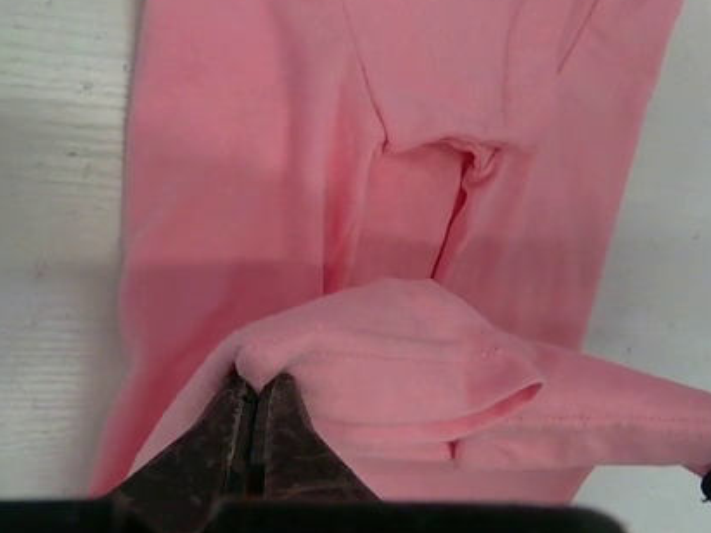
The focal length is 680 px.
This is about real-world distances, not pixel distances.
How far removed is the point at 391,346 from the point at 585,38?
203 millimetres

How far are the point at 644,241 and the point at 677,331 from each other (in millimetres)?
60

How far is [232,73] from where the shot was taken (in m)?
0.240

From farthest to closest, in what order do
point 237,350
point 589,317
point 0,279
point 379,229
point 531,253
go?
1. point 589,317
2. point 531,253
3. point 379,229
4. point 0,279
5. point 237,350

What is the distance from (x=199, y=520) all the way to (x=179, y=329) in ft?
0.586

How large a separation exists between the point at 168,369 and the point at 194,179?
69 millimetres

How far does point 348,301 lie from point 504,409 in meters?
0.064

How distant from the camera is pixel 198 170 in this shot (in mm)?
240

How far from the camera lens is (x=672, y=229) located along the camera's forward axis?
36.3 centimetres

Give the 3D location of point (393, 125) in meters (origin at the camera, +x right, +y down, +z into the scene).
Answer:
(0.014, -0.052, 0.261)

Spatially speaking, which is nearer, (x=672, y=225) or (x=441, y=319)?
(x=441, y=319)

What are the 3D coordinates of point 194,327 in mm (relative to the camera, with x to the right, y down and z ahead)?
(-59, 23, 245)

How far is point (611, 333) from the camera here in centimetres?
35.7

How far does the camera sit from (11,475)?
0.231 m

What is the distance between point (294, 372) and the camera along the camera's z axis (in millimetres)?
149

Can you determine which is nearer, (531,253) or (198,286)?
(198,286)

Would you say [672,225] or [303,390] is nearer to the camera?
[303,390]

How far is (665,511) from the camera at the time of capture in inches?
15.90

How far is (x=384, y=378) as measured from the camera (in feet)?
0.554

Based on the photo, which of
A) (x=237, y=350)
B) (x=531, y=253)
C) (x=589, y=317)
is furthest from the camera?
(x=589, y=317)

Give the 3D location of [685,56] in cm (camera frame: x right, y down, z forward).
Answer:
(15.7, -10.0, 34.6)

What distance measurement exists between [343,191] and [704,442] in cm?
14.9

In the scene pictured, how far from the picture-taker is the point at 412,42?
26.6cm
